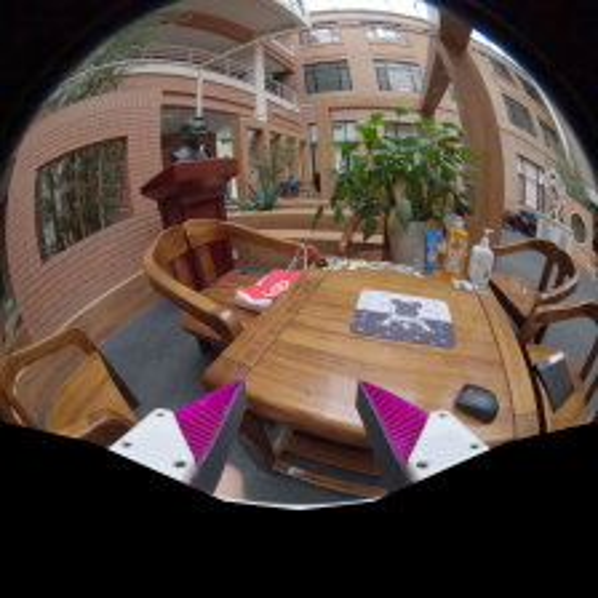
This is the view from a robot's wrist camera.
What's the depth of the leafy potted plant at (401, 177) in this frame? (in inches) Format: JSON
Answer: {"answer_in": 38.8}
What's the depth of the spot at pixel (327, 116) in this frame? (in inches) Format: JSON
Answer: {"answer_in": 147.3}
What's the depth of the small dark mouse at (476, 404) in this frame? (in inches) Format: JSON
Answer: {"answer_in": 10.3}
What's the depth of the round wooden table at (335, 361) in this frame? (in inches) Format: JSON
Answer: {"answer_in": 17.0}
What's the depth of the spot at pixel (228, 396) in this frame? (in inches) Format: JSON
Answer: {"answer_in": 5.2}
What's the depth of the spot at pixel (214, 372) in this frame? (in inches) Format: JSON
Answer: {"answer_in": 16.5}
